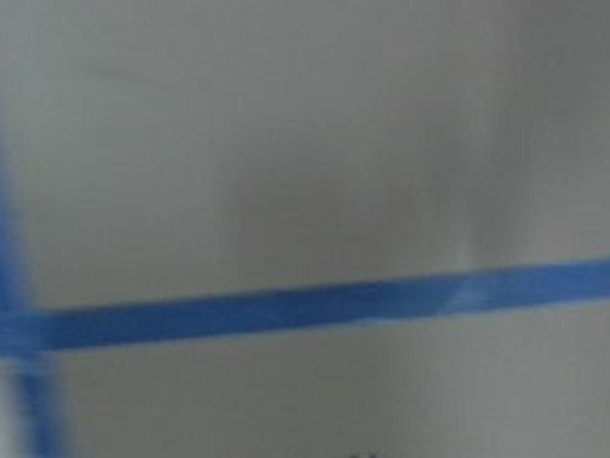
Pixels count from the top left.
lens-to-spot at x=180, y=150 distance ... 0.225 m
depth to the spot at x=522, y=83 ... 0.226 m
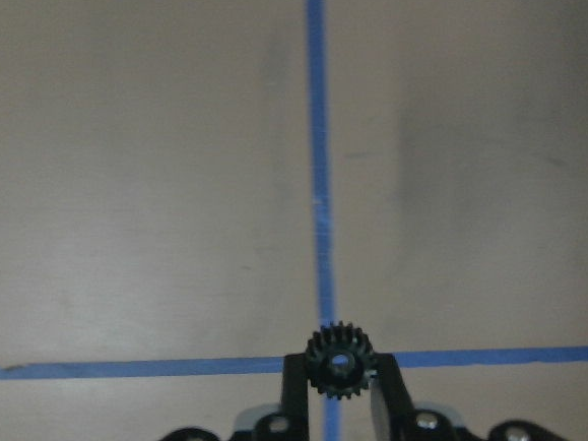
lens-to-spot at x=495, y=63 distance ... 0.244 m
depth to the spot at x=573, y=77 ... 0.246 m
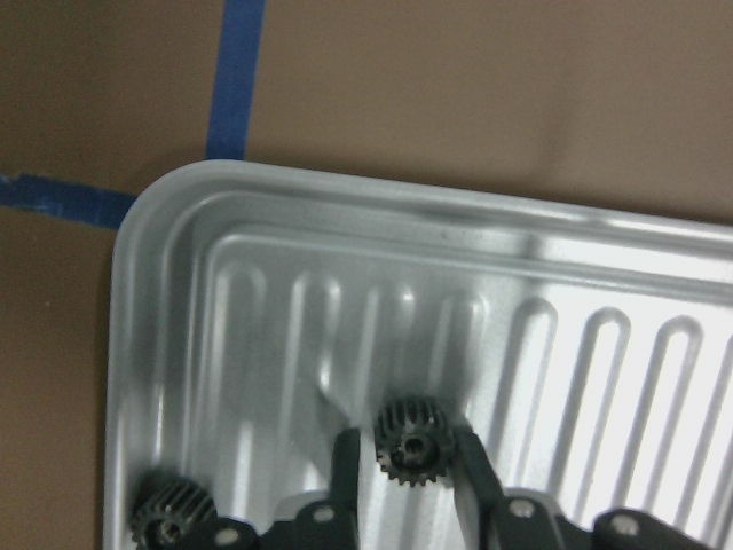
lens-to-spot at x=68, y=425 distance ... 0.157 m
depth to the spot at x=93, y=126 ... 0.139 m
